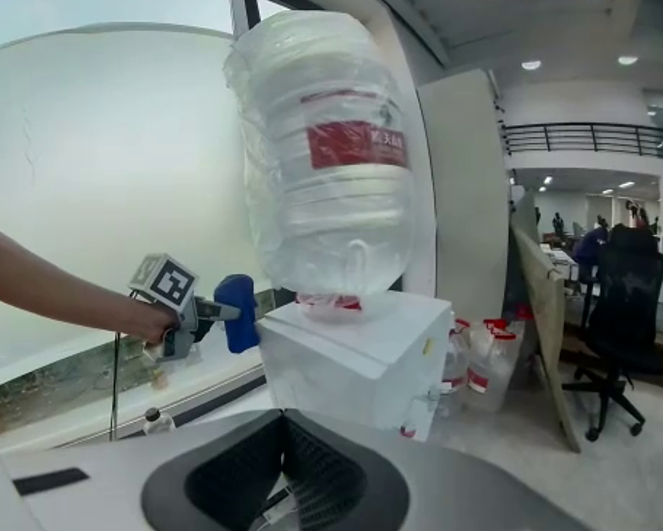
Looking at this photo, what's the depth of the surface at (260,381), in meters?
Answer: 0.83 m.
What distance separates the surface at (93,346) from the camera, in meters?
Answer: 0.42 m.
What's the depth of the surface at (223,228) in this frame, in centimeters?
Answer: 79 cm.
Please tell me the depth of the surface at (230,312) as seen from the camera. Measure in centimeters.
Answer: 37 cm.
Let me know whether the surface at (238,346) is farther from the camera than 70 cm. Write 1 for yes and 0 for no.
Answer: 0
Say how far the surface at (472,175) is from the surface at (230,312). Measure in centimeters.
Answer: 140 cm.
